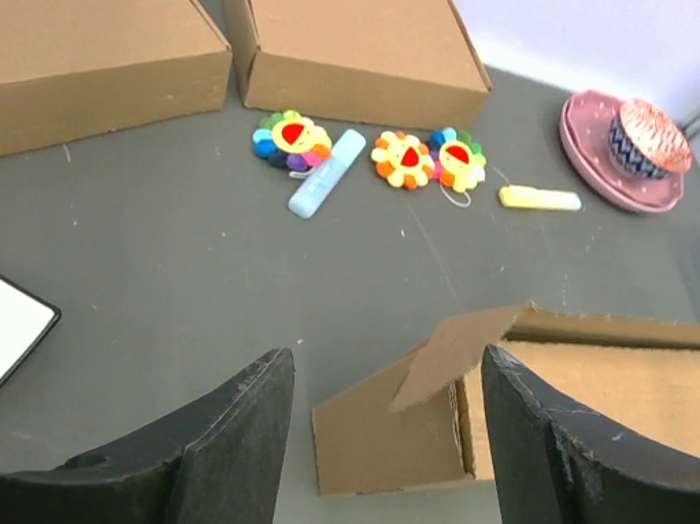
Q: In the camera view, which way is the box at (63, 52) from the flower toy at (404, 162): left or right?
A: left
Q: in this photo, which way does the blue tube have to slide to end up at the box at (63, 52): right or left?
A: left
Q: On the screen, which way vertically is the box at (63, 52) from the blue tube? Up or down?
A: up
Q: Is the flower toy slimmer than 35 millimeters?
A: no
